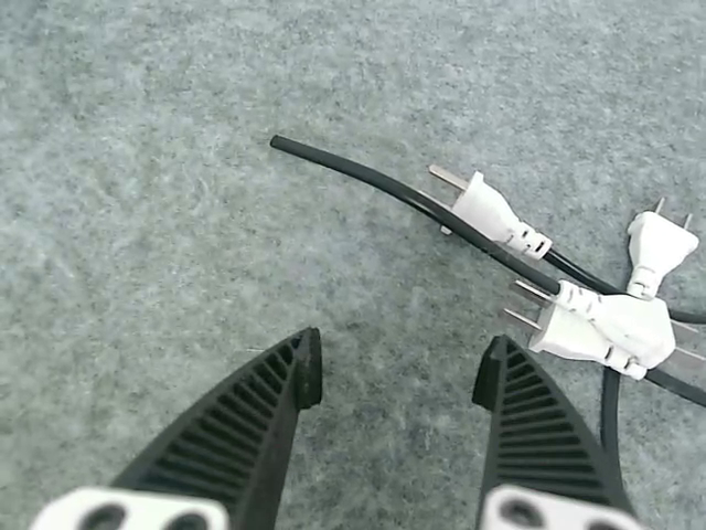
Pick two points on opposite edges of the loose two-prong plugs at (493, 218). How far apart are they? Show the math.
Actual span ≈ 5.0 cm
Opposite edges: (439, 167), (536, 259)
Span in the image = √((536 − 439)² + (259 − 167)²) = 134 px
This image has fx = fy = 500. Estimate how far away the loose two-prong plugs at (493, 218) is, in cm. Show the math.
Distance from the camera = focal length × actual span ÷ span in the image = 500 × 5.0 ÷ 134 = 18.7 cm
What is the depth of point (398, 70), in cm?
22.6
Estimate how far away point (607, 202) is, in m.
0.212
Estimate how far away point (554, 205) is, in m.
0.207
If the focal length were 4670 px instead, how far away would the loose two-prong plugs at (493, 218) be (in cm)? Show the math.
Distance from the camera = focal length × actual span ÷ span in the image = 4670 × 5.0 ÷ 134 = 174.3 cm
